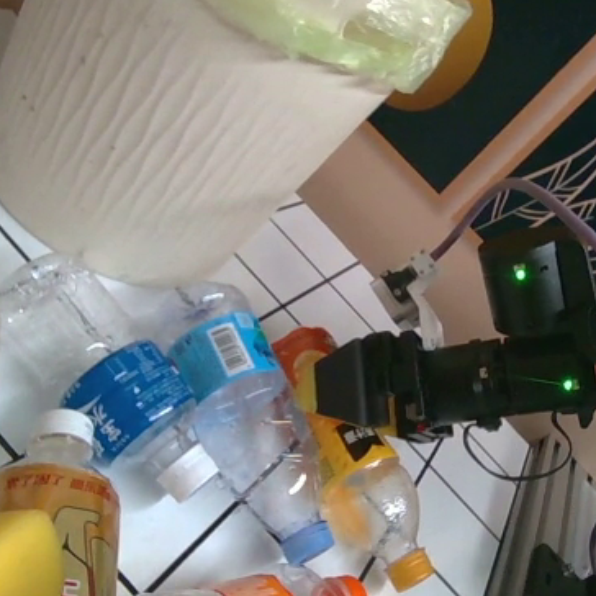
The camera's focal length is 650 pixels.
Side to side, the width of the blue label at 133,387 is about 5.1cm.
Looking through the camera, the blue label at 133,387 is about 35.5cm away.
